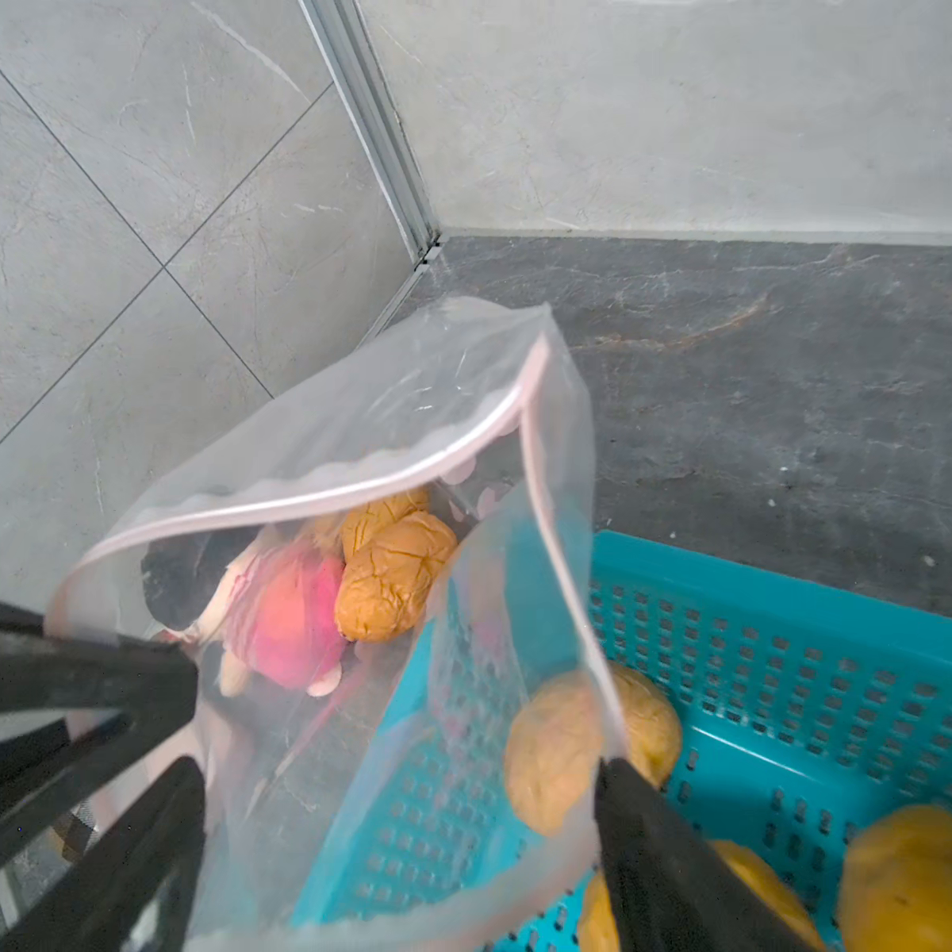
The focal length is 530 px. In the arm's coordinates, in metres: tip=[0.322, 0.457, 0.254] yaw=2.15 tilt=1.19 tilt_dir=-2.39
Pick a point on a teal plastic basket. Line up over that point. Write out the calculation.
Teal plastic basket: pixel (856, 705)
Going straight down, the gripper lands at: (604, 888)
Error right in the picture ≈ 0.115 m
Error up in the picture ≈ 0.048 m
Picture right, in the arm's axes = (cos(yaw), sin(yaw)) = (cos(2.15), sin(2.15)) = (-0.547, 0.837)
Picture up, in the arm's axes = (-sin(yaw), cos(yaw)) = (-0.837, -0.547)
Move = error right × picture right + error up × picture up = 0.115 × (-0.547, 0.837) + 0.048 × (-0.837, -0.547) = (-0.103, 0.070) m
New position = tip + move = (0.322, 0.457) + (-0.103, 0.070) = (0.219, 0.527) m
Length of the move = √((-0.103)² + 0.070²) = 0.125 m
Lined up before the move (within 0.02 m)? 0.125 ≥ 0.02, so no
